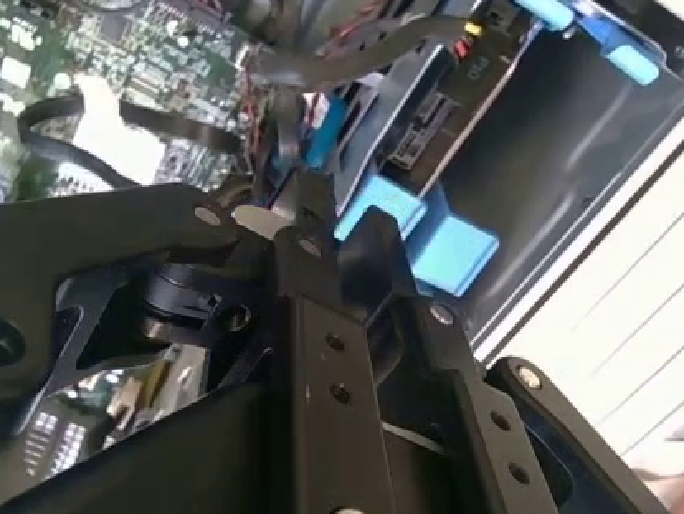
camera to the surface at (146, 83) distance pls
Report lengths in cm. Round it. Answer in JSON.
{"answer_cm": 32}
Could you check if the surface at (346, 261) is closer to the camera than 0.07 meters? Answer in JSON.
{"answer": false}
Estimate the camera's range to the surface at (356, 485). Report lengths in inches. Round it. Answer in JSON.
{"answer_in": 3}
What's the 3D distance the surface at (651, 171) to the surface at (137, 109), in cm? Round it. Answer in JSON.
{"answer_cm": 17}
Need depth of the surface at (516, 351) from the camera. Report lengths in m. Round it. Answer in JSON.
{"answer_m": 0.45}
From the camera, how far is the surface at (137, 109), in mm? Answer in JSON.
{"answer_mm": 220}
